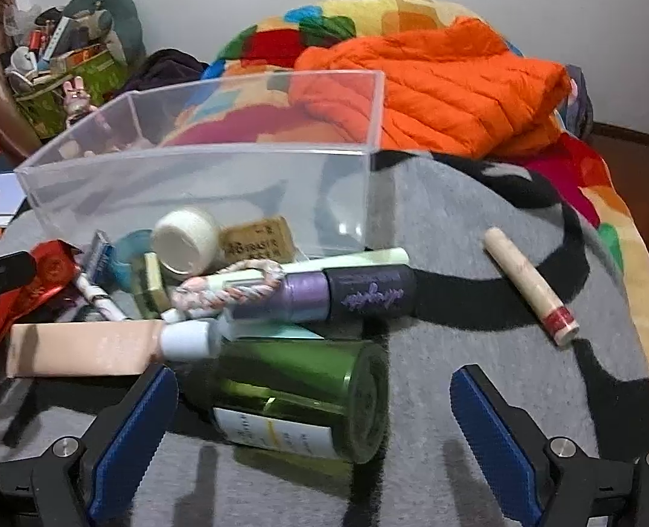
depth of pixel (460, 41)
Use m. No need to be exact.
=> 0.56
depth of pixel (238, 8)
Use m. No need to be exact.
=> 1.44
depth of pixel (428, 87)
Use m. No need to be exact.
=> 0.48
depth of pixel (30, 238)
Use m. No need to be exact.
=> 0.26
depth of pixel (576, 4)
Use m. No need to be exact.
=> 1.14
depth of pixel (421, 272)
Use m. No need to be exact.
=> 0.21
